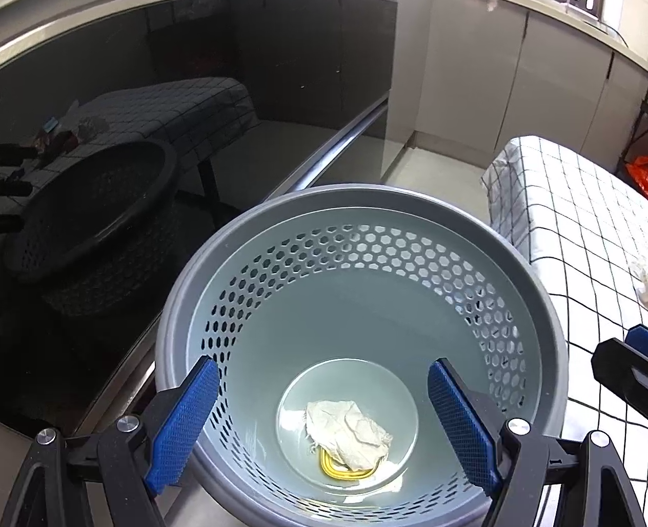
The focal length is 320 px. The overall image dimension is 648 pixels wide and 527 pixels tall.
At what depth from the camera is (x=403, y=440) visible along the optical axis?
33.1 cm

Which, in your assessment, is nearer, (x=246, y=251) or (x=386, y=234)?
(x=246, y=251)

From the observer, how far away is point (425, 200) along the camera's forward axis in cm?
25.1

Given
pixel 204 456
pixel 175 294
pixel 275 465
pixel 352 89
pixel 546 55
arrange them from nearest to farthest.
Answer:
pixel 204 456 < pixel 175 294 < pixel 275 465 < pixel 352 89 < pixel 546 55

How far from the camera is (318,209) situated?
0.26 meters

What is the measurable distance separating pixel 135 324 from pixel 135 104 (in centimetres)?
18.0

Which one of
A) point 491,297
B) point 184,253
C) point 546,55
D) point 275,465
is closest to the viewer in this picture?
point 491,297

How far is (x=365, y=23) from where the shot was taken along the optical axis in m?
0.43

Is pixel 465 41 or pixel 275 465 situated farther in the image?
pixel 465 41

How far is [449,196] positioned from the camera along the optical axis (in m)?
1.03

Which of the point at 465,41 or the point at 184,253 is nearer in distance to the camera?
the point at 184,253

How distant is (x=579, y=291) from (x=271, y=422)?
36.6 centimetres

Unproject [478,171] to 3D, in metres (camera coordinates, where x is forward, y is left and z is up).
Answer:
(1.161, -0.643, 0.391)

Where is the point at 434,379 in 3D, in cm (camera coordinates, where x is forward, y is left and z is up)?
(10.6, -4.1, -4.3)

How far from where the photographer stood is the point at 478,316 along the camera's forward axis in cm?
25.5

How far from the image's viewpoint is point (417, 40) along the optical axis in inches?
30.65

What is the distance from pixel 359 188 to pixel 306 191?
0.147 ft

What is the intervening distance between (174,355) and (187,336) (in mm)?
25

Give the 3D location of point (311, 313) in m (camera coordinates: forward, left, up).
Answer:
(0.334, 0.013, -0.053)

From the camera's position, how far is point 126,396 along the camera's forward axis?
228 millimetres

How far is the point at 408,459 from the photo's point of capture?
0.31 m

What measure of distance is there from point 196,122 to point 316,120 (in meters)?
0.23

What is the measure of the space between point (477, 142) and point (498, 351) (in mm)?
1164
